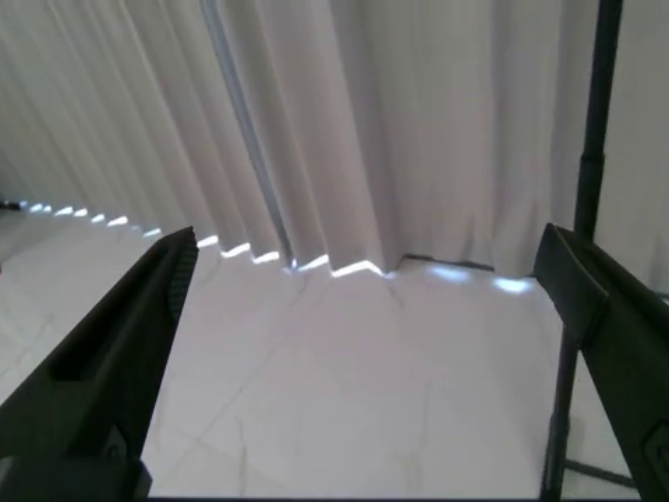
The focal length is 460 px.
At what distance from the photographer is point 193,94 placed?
59.25 inches

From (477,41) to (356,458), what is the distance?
3.550ft

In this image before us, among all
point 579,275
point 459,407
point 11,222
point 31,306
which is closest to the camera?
point 579,275

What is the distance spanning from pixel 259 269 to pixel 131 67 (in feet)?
2.852

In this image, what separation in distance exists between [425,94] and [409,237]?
53.0 centimetres

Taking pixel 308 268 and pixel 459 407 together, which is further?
pixel 308 268

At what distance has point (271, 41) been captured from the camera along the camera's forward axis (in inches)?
49.17

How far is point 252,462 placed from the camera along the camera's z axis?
1.143 metres

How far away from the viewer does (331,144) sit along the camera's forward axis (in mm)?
1438

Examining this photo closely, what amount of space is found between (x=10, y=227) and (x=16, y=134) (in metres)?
0.635

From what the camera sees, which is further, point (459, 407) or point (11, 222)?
point (11, 222)

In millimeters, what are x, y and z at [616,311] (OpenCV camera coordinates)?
(97, 21, 156)

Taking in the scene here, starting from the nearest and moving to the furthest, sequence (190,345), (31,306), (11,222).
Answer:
(190,345) < (31,306) < (11,222)

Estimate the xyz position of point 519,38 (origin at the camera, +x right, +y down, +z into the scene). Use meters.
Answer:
(0.448, -0.515, 1.100)

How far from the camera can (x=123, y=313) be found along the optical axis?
156 millimetres

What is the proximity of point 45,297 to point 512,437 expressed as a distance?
1913mm

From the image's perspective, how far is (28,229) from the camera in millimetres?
2601

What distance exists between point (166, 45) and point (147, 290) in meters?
1.529

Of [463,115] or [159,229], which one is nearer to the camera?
[463,115]

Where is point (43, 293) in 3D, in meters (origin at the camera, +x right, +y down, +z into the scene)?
(-1.286, 0.189, 1.991)

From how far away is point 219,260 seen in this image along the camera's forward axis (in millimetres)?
1927

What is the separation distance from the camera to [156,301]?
166mm

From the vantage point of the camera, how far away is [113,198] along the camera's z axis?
7.330 ft
